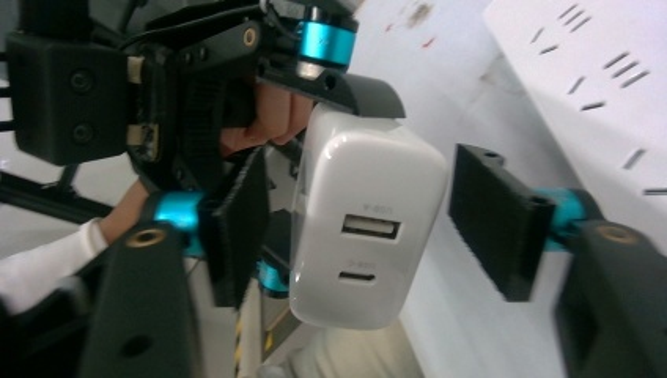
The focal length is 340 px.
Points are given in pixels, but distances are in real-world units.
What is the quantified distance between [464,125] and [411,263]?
0.17 metres

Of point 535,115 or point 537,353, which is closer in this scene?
point 537,353

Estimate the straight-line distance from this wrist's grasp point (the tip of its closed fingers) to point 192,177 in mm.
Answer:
70

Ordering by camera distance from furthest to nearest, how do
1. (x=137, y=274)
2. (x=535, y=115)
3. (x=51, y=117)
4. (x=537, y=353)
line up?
(x=535, y=115)
(x=537, y=353)
(x=51, y=117)
(x=137, y=274)

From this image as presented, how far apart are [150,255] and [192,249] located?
1.2 cm

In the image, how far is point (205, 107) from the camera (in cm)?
14.8

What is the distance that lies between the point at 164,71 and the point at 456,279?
0.17 meters

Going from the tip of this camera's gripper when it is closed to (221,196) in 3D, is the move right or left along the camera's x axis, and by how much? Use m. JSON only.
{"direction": "left", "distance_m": 0.034}

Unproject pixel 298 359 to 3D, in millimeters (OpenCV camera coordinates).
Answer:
(-44, 216, 431)

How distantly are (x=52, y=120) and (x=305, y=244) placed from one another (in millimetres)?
105

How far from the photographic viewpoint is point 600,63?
13.5cm

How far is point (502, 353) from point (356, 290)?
0.368 feet

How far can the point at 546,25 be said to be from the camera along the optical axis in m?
0.16

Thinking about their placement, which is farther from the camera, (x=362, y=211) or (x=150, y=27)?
(x=150, y=27)

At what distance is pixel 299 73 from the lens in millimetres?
93

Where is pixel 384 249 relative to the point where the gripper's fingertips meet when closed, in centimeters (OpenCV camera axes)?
(0.2, 0.7, -3.9)

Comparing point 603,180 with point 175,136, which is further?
point 175,136

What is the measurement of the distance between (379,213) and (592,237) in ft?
0.13

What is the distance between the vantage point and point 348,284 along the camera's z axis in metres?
0.08

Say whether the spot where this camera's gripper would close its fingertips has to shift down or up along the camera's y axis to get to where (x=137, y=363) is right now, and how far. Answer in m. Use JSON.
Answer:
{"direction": "down", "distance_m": 0.017}

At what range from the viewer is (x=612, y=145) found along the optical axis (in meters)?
0.12

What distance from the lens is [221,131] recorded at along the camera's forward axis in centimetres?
15.8

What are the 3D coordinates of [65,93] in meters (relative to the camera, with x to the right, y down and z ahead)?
(-0.092, -0.033, 0.117)

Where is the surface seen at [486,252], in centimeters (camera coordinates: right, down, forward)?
(3.9, 1.6, 8.6)

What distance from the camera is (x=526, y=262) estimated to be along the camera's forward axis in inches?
2.85

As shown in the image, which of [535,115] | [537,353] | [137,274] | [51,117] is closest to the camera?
[137,274]

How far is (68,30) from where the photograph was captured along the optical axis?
12.5cm
